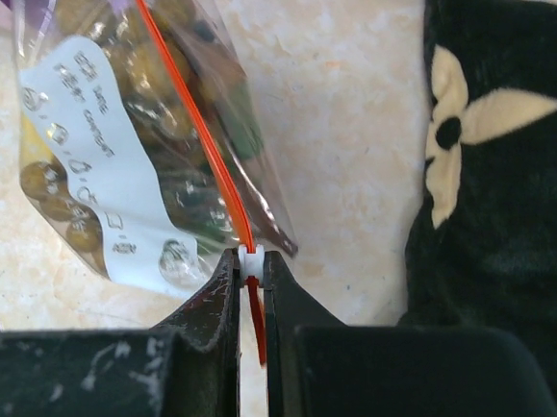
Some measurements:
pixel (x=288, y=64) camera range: 36.4 centimetres
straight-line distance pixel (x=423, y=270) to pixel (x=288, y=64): 22.6 centimetres
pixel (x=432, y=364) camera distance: 3.3 centimetres
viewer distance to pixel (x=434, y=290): 29.9 centimetres
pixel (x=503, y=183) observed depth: 26.8 centimetres
